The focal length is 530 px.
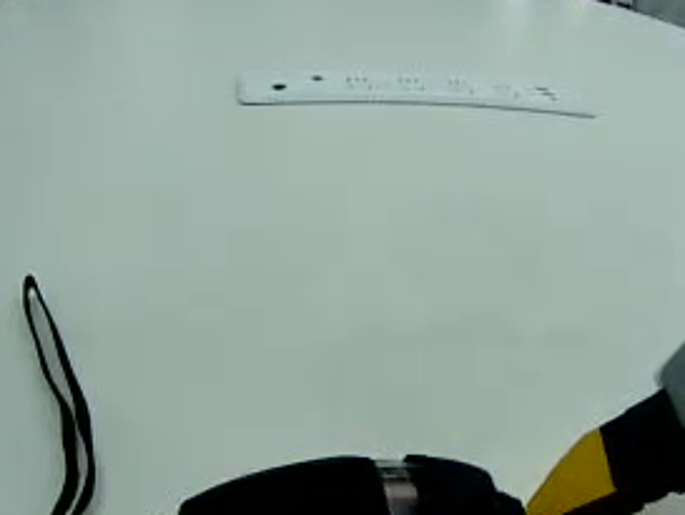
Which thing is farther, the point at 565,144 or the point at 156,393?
the point at 565,144

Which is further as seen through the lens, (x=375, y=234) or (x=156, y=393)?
(x=375, y=234)

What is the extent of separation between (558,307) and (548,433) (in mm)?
69

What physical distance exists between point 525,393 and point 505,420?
0.054 feet

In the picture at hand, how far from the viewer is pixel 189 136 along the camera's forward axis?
314 millimetres

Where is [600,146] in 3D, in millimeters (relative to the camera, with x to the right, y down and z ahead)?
(192, -87, 360)

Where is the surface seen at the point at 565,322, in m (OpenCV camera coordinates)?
(0.100, 0.028, 0.221)

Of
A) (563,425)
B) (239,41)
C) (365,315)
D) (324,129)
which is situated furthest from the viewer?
(239,41)

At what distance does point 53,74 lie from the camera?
404 mm

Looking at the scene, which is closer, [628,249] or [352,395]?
[352,395]

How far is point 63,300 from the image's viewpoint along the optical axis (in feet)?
0.686

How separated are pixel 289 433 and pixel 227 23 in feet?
1.506

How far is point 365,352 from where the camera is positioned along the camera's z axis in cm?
20.1

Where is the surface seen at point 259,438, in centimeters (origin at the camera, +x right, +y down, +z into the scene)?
(-2.8, 6.0, 16.9)

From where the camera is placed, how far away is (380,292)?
225mm

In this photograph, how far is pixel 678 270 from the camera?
25.9 centimetres

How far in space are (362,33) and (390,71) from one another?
10.3 cm

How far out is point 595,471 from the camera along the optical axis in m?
0.134

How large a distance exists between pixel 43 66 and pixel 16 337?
1.129 ft

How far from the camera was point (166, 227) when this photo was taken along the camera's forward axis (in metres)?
0.247

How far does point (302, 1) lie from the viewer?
22.98 inches

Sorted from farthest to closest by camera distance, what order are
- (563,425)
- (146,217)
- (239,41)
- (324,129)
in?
(239,41)
(324,129)
(146,217)
(563,425)
